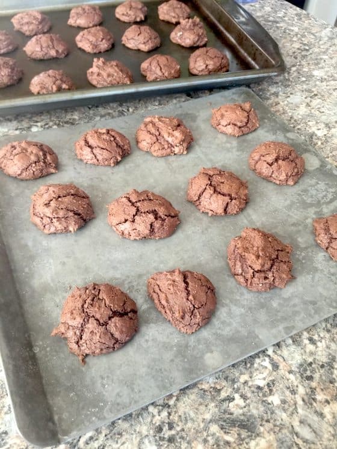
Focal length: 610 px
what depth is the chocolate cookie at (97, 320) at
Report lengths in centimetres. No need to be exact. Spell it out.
forty-three centimetres

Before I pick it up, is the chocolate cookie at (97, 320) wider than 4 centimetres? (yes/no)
yes

